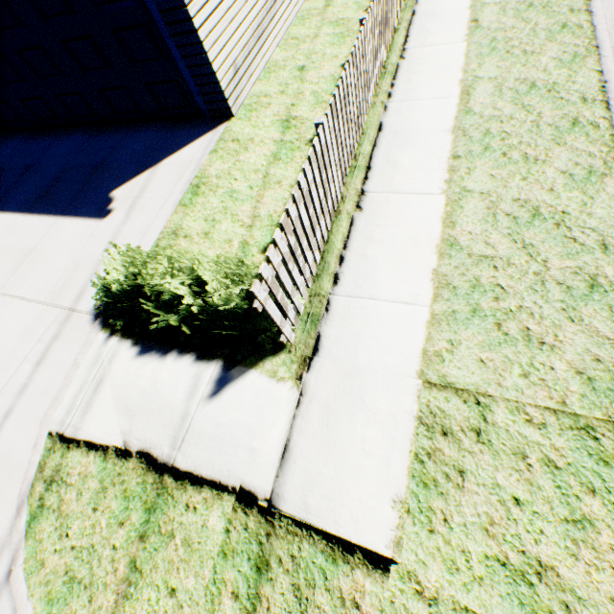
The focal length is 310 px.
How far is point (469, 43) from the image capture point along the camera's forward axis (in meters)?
5.76

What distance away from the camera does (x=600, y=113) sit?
167 inches

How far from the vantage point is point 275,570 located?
105 inches

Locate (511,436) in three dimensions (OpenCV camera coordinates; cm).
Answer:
(182, 115, 272)

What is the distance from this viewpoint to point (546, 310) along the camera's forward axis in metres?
3.17

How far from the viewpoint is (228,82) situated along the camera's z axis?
6.33 m

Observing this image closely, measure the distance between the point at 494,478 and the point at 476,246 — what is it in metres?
2.49

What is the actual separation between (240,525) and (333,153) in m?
4.41

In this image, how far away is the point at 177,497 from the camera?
3.13 metres

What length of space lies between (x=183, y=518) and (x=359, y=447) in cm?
187

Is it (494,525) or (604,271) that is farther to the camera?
(604,271)

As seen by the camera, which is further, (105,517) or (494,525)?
(105,517)

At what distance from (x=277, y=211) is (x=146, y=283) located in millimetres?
2255

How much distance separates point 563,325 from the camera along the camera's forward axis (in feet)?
10.0

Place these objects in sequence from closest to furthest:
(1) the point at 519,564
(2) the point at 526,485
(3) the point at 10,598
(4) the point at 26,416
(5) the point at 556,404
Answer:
(1) the point at 519,564 < (2) the point at 526,485 < (5) the point at 556,404 < (3) the point at 10,598 < (4) the point at 26,416

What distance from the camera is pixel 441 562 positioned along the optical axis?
2.44 meters

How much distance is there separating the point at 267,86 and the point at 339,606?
346 inches

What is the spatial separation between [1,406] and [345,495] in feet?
16.0

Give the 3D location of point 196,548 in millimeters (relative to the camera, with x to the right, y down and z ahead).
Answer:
(-1040, 2264, 2881)

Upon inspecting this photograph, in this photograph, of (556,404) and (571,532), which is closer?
(571,532)

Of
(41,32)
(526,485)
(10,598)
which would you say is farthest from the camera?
(41,32)

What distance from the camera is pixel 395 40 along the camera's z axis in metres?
6.45

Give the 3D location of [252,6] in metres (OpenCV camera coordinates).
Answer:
(-1.18, -6.56, 6.69)
